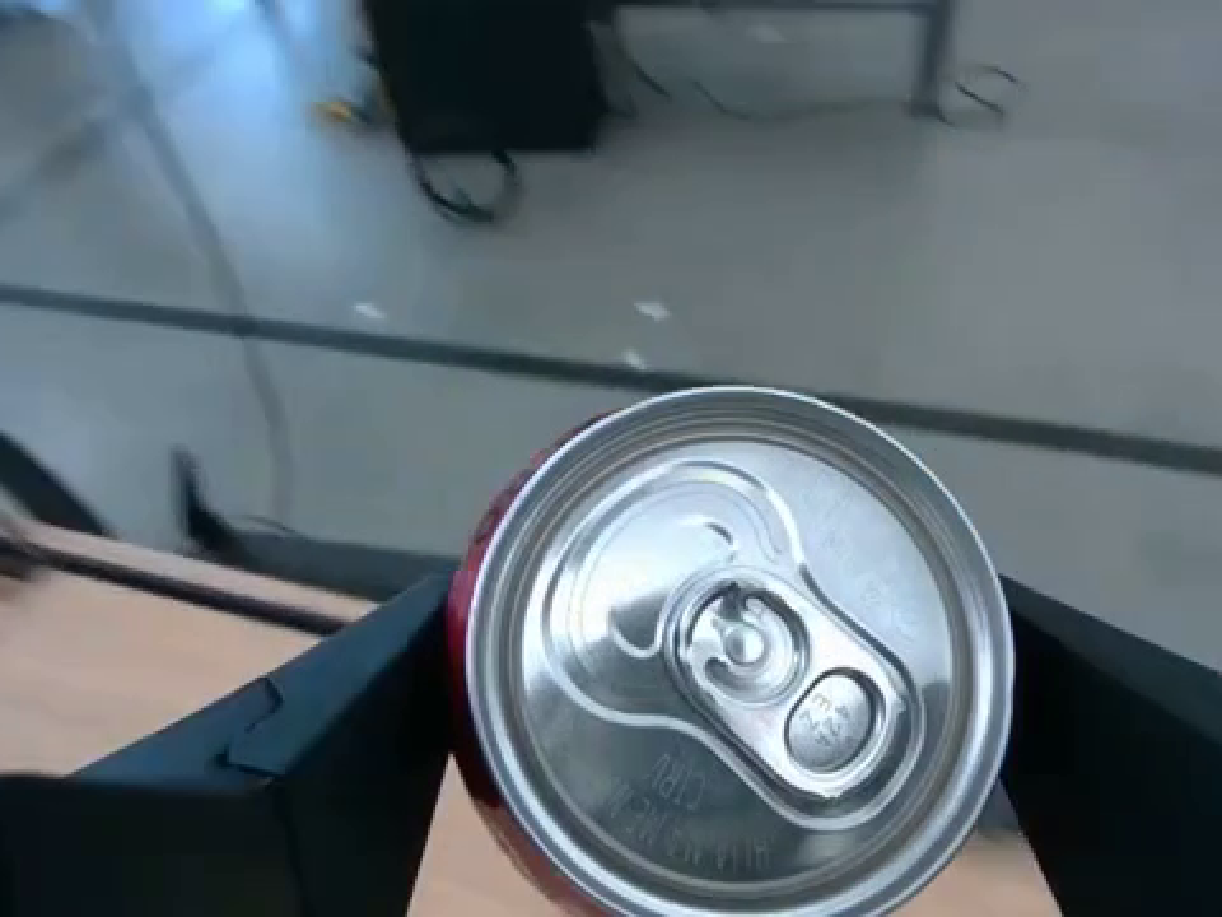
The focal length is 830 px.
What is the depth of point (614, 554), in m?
0.086
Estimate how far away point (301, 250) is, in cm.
228.6
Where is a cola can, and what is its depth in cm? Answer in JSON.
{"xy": [734, 645], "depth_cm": 8.4}
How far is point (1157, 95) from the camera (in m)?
2.326
